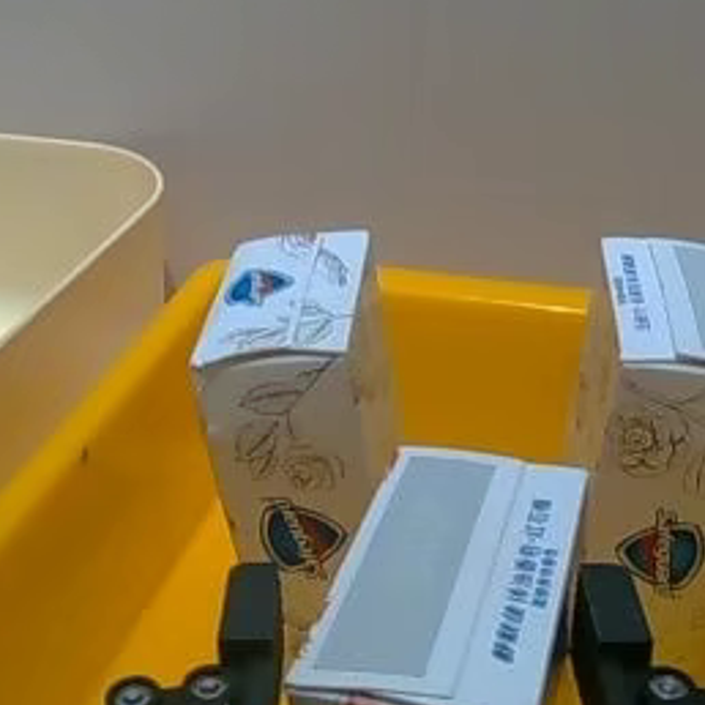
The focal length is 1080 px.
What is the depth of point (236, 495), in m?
0.24
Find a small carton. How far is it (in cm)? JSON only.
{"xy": [419, 684], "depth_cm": 14.9}
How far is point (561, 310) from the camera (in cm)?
30.8
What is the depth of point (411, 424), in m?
0.34
